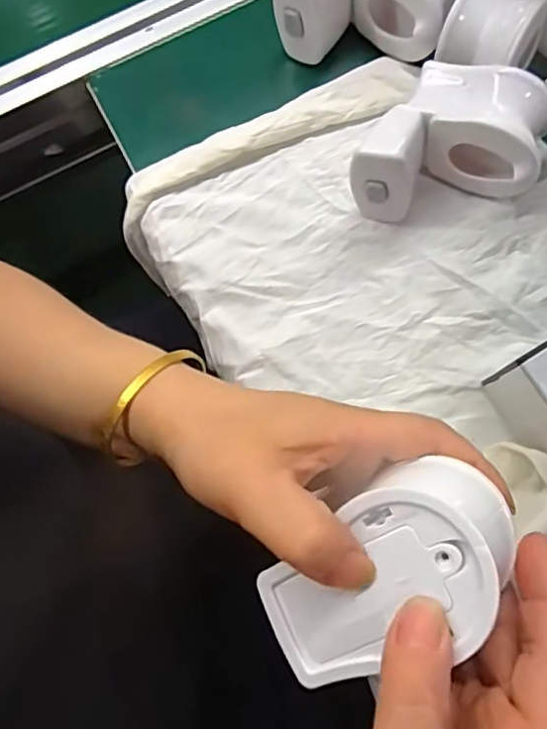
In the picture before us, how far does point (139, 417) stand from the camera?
26.7 centimetres

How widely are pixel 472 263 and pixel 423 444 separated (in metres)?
0.164

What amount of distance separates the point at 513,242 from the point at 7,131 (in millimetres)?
371

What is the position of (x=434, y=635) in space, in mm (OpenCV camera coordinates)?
(55, 90, 205)

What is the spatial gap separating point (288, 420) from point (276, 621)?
7.6 centimetres

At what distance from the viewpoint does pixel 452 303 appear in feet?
1.185

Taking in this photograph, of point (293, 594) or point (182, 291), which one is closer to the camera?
point (293, 594)

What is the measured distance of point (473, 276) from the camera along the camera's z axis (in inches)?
14.28

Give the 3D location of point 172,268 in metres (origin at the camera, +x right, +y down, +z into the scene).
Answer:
(-0.066, -0.066, 0.393)

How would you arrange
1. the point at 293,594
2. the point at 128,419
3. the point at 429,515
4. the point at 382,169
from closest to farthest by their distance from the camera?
the point at 429,515 < the point at 293,594 < the point at 128,419 < the point at 382,169

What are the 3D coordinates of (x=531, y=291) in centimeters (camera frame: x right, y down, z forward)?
(16.5, -4.7, 35.6)

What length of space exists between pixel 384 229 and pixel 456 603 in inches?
9.50

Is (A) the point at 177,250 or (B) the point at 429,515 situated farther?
(A) the point at 177,250

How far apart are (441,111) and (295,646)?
0.291 meters

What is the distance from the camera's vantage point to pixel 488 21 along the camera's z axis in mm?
336

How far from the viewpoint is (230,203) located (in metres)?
0.390

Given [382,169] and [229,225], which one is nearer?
[382,169]

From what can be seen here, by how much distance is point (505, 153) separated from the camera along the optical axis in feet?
1.058

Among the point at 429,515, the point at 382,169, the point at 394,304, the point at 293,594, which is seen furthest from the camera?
the point at 394,304

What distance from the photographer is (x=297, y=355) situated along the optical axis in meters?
0.367

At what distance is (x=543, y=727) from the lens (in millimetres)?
202

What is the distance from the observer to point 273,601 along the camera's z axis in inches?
9.44

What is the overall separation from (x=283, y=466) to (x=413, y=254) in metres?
0.200
